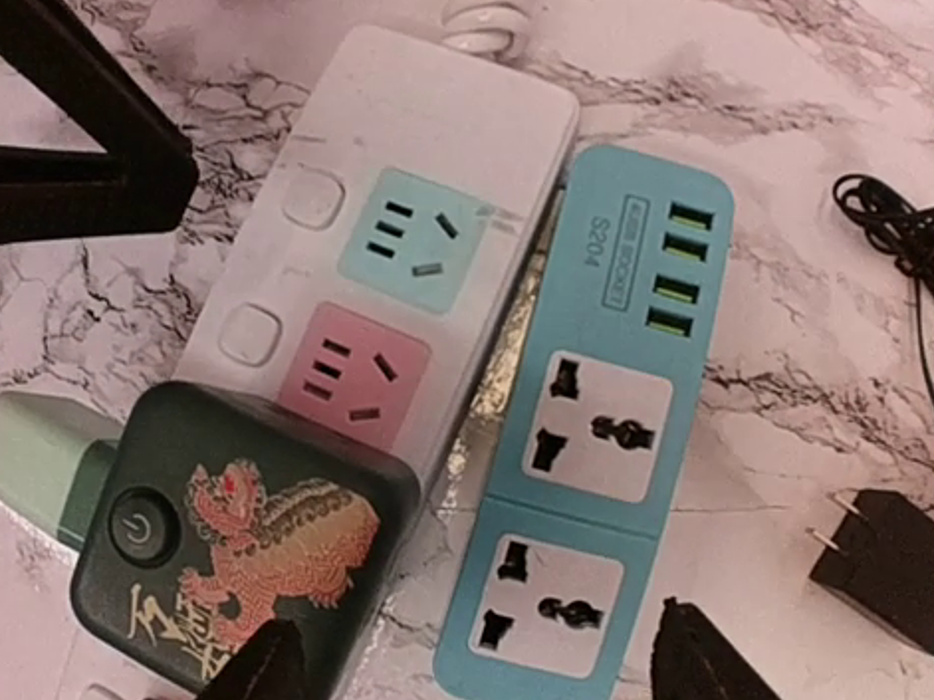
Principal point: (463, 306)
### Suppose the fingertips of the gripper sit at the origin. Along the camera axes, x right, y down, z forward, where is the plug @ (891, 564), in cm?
(12.6, 2.5, 7.3)

